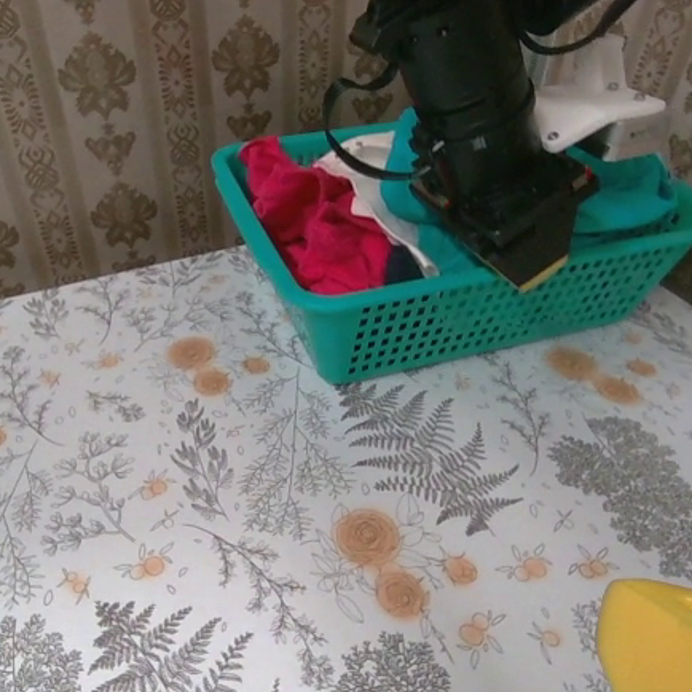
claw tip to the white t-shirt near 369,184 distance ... 0.412 meters
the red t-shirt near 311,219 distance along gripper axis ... 0.392 meters
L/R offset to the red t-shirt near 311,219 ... 0.022 meters right
